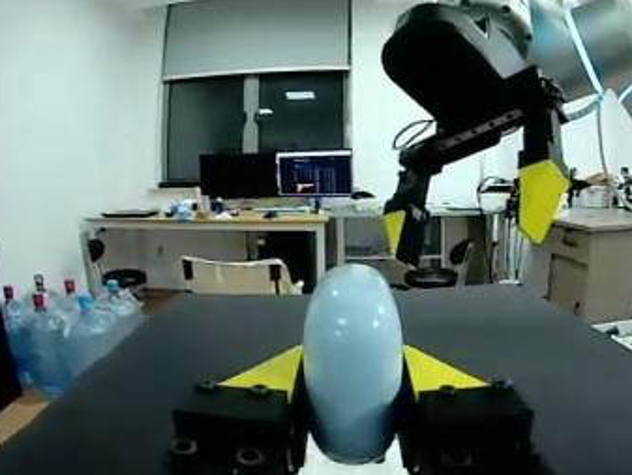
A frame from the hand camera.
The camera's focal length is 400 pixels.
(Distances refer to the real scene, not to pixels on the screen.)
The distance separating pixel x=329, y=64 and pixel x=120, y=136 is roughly 1.71 m.
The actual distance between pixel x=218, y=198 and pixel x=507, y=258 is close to 1.94 m.
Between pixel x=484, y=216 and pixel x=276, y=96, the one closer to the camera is pixel x=484, y=216.
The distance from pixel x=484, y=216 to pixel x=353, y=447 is 2.58 m.
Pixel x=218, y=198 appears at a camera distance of 2.51 m.
